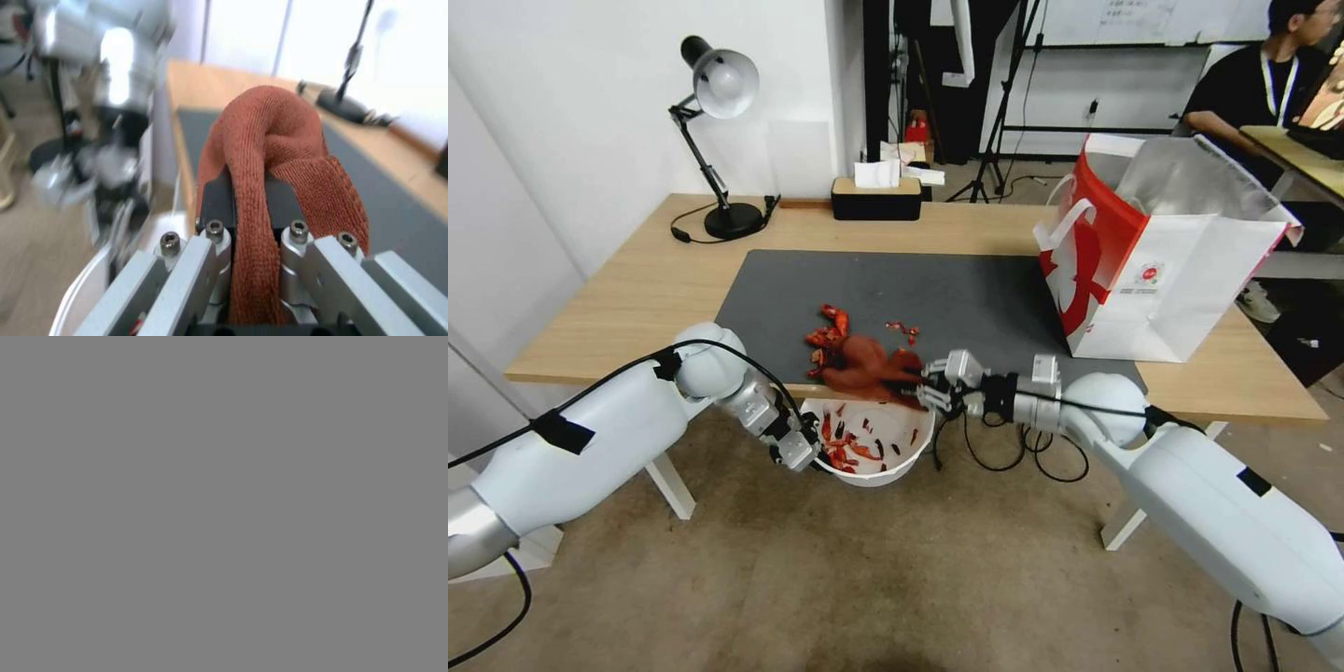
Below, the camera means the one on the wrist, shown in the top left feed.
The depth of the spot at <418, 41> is 26.9 inches.
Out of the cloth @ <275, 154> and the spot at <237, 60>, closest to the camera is the cloth @ <275, 154>.
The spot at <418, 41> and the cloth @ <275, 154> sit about 32.8 inches from each other.
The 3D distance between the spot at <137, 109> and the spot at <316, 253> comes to 8.9 inches.
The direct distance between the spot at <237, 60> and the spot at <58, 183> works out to 45.6 inches.
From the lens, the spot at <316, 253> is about 3.0 inches away.
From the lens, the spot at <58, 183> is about 8.2 inches away.
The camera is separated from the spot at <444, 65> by 24.4 inches.
